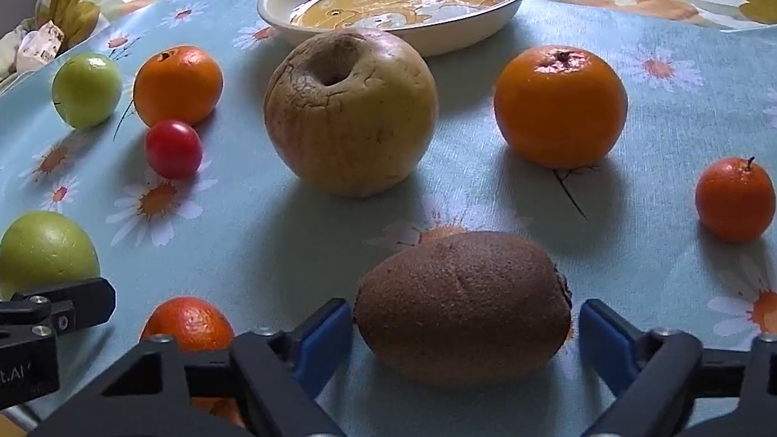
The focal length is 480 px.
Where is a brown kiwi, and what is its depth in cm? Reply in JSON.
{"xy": [475, 307], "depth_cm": 11.6}
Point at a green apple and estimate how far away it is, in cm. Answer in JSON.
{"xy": [89, 83], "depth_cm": 24.0}
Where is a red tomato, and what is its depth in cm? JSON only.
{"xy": [171, 141], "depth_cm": 20.5}
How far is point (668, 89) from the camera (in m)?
0.263
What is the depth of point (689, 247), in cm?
18.1
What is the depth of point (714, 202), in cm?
17.5
